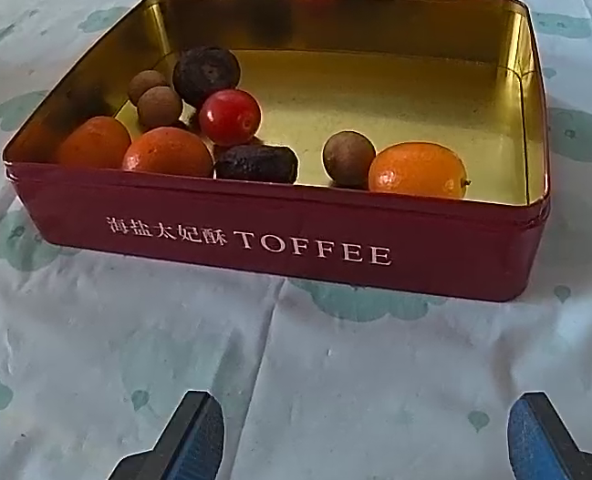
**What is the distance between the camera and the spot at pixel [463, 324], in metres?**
0.205 metres

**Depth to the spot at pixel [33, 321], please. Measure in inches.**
9.2 inches

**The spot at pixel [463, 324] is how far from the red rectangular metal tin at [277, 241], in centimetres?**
7.8 centimetres

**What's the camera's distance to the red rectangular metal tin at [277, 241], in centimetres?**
21.6 centimetres

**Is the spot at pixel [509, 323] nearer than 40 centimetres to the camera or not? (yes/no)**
yes

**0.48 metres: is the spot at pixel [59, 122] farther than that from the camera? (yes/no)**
no

